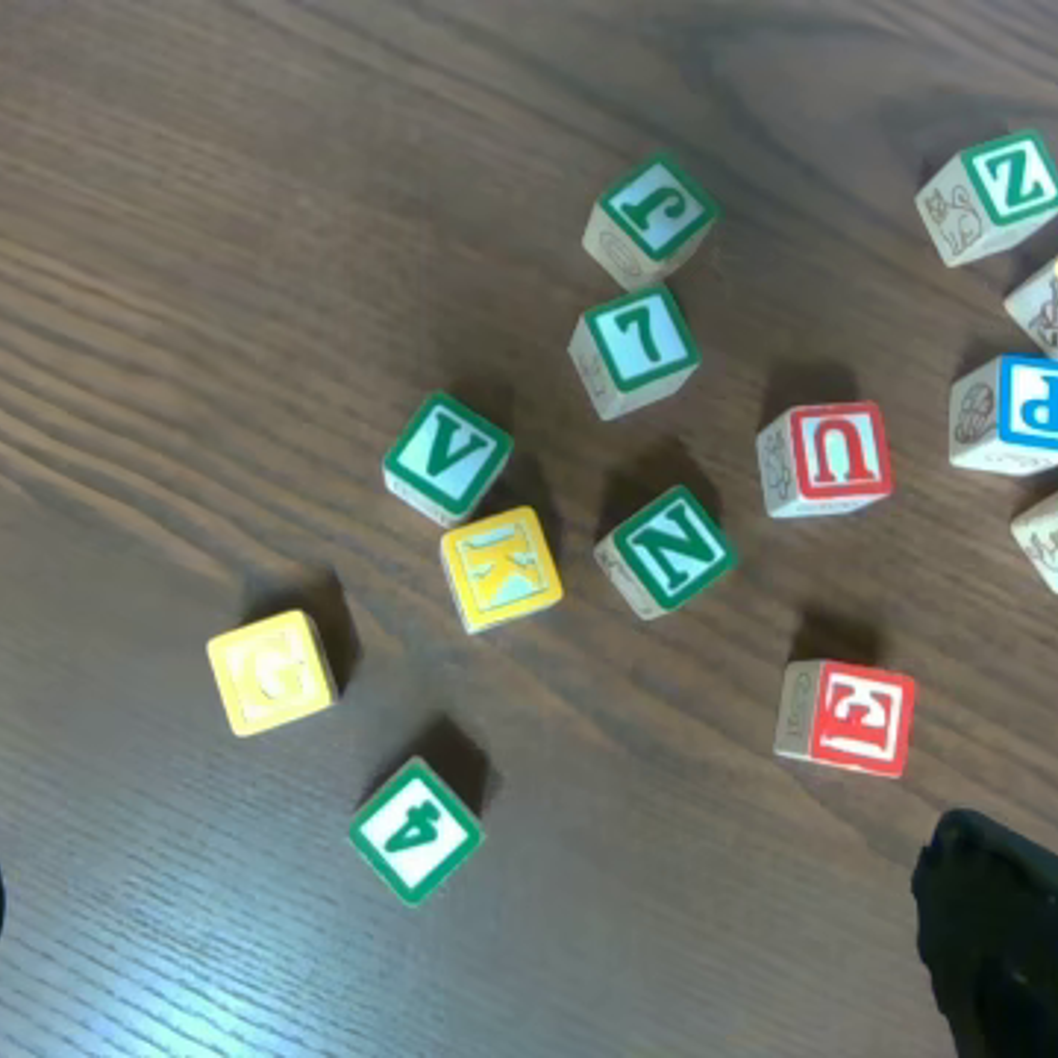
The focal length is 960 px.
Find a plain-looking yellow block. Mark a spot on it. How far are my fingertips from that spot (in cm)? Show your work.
Where the fingertips would meet: pixel (440, 868), depth ~ 9.5 cm
Plain-looking yellow block: pixel (263, 656), depth ~ 28.2 cm
Ahead = object depth - fingertip depth = 28.2 - 9.5 = 18.7 cm
Right of the fingertips ~ -5.4 cm
Down from the fingertips ~ 0.4 cm
Total distance = sqrt(ahead**2 + right**2 + down**2) = sqrt(18.7**2 + (-5.4)**2 + 0.4**2) = 19.5 cm
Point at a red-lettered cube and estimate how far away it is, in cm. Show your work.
Pixel: (844, 718)
Edge pixels: (837, 765), (854, 664)
Span in pixels = sqrt((854 - 837)**2 + (765 - 664)**2) = 102 px
Actual span ~ 3.0 cm
Distance = focal length * actual span / span in pixels = 960 * 3.0 / 102 = 28.2 cm
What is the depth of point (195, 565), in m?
0.32
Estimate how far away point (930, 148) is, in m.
0.35
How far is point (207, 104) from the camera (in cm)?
34.6
